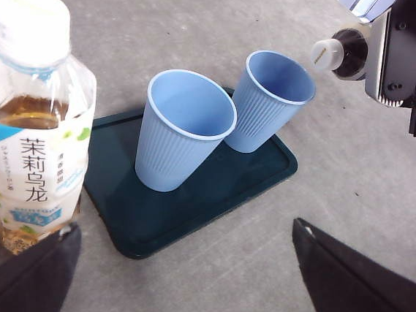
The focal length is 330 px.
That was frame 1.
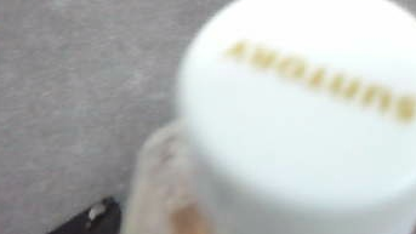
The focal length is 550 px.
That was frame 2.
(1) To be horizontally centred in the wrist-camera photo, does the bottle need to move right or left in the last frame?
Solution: left
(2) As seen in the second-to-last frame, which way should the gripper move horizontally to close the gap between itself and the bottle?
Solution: left
